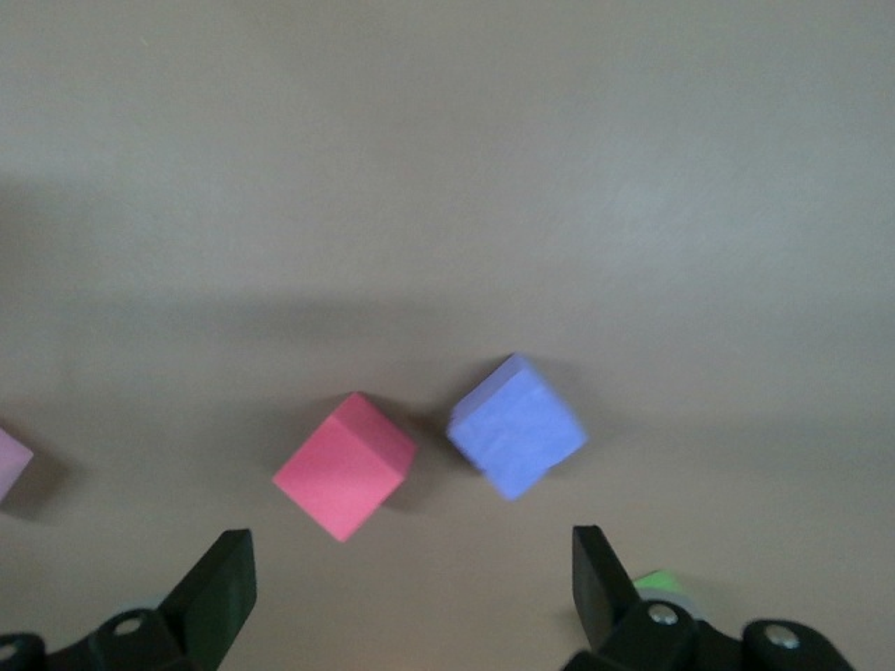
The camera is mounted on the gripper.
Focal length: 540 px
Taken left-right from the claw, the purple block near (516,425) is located 0.051 m to the right.
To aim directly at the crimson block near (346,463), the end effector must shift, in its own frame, down.
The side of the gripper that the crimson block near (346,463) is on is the left.
